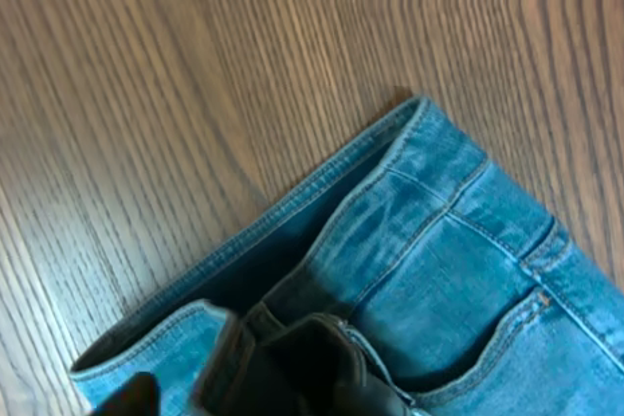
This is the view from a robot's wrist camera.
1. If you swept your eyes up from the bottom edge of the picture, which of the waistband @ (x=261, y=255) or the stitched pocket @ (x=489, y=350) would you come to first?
The stitched pocket.
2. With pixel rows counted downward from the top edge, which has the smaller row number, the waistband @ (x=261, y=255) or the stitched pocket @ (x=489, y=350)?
The waistband.
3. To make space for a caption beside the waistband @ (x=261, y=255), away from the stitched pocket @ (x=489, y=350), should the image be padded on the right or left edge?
Left.
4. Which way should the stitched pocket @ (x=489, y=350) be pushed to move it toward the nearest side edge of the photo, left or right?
Right.
